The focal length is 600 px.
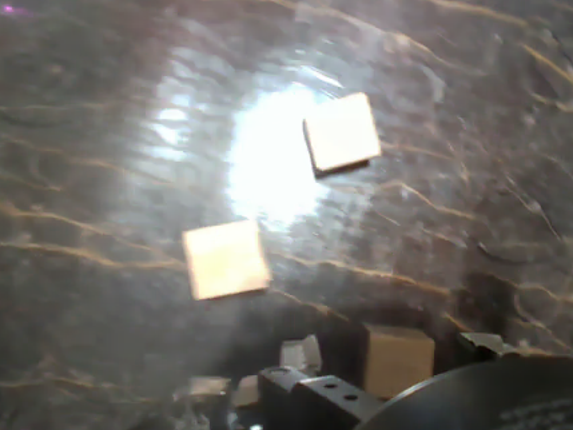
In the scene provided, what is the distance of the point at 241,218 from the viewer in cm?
31.1

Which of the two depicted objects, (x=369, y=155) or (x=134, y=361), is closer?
(x=369, y=155)

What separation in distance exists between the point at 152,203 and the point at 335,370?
0.416 ft

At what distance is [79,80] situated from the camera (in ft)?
1.02

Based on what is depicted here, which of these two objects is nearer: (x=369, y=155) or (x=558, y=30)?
(x=369, y=155)

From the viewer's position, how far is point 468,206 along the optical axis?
314mm

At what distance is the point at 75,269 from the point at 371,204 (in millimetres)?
155

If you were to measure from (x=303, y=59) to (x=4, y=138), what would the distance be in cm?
15.9

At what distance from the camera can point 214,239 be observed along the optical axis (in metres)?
0.25

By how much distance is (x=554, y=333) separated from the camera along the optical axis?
31.4cm

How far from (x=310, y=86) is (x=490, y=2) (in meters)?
0.10

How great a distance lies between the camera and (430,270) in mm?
313

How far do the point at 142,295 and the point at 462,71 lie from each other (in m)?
0.20

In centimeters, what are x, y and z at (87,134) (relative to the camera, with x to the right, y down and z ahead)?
(-10.2, -4.2, 31.0)

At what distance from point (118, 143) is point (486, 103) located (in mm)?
192

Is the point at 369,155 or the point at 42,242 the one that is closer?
the point at 369,155

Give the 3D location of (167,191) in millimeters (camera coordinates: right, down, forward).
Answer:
(-61, -12, 311)

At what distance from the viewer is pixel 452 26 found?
31.8cm

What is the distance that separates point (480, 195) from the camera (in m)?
0.32

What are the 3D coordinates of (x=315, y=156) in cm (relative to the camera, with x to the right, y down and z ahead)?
(1.4, -2.7, 28.4)

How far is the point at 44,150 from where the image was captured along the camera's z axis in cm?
31.0
